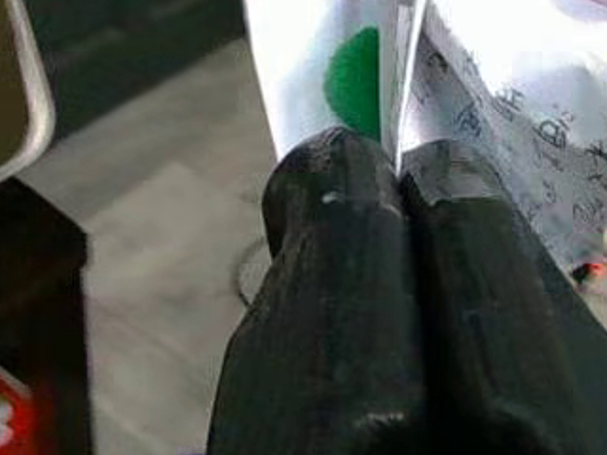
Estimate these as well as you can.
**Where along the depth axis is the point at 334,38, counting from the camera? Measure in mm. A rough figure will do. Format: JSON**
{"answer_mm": 128}

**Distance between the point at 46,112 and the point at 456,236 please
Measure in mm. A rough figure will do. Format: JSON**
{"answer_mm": 442}

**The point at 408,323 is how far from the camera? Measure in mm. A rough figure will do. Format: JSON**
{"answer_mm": 66}

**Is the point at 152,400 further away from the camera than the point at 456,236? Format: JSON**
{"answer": true}

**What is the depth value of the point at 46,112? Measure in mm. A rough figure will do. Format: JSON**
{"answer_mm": 474}

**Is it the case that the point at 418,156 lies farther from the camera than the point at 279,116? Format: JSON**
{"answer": false}

